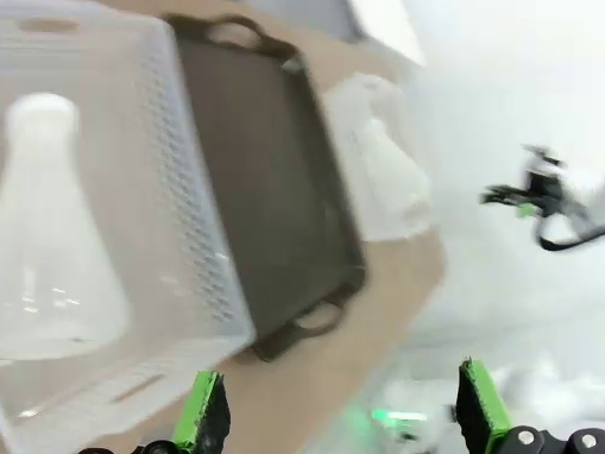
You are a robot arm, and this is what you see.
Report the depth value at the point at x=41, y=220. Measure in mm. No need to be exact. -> roughly 222mm
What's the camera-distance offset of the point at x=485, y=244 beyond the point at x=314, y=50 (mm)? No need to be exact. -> roughly 1074mm
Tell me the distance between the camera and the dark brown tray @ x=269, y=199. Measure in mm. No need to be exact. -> roughly 515mm
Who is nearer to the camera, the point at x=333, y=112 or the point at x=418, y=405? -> the point at x=333, y=112
